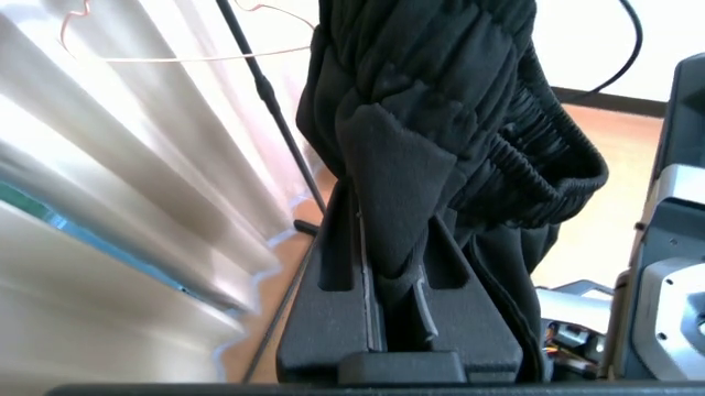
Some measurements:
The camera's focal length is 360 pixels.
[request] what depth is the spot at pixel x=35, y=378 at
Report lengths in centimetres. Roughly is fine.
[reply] Approximately 68 centimetres.
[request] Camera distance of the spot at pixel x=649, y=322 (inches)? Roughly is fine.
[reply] It's 15 inches away.
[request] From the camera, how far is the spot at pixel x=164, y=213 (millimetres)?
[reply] Roughly 865 millimetres.
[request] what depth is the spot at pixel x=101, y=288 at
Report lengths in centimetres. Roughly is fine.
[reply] Estimated at 75 centimetres.
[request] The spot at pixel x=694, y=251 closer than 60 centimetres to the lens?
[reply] Yes
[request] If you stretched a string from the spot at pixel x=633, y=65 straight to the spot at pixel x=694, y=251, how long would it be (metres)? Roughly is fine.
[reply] That's roughly 1.22 metres.
